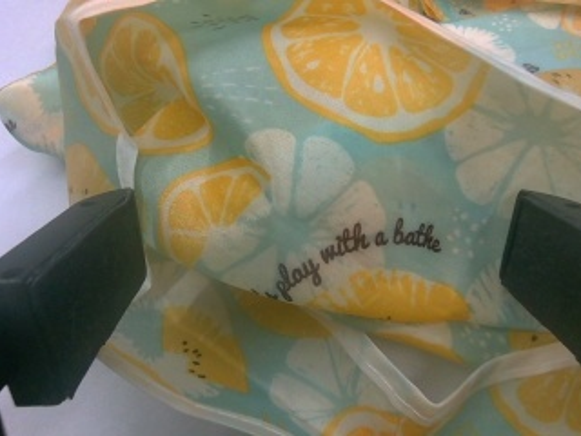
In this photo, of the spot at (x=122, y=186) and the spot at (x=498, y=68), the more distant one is the spot at (x=122, y=186).
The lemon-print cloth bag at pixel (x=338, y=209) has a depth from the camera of 90 millimeters.
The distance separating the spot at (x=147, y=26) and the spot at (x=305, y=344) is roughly 89 millimeters.
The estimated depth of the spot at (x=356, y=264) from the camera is 92 millimeters.
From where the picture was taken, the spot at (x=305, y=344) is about 99 millimeters away.
